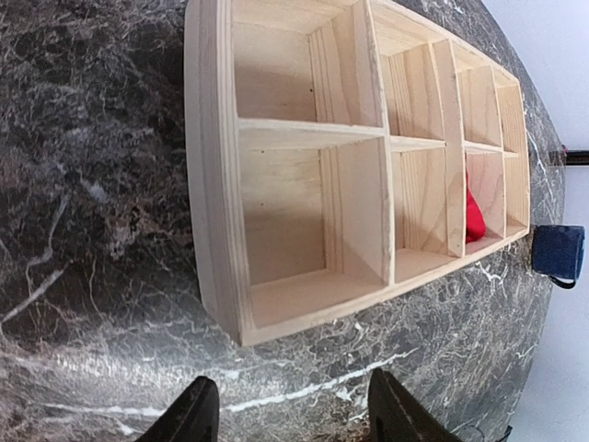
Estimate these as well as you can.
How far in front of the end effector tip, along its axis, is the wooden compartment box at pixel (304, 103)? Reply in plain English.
Looks like 12.3 centimeters.

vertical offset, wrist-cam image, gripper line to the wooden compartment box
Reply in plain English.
Nudge it 7.6 centimeters up.

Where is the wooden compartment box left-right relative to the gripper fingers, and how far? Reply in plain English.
About 0.8 centimeters to the right.

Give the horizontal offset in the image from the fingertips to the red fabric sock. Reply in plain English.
Approximately 14.2 centimeters to the right.

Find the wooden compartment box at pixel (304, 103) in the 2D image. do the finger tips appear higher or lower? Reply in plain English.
In the 2D image, the finger tips appear lower than the wooden compartment box at pixel (304, 103).

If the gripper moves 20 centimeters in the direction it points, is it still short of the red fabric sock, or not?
Nope.

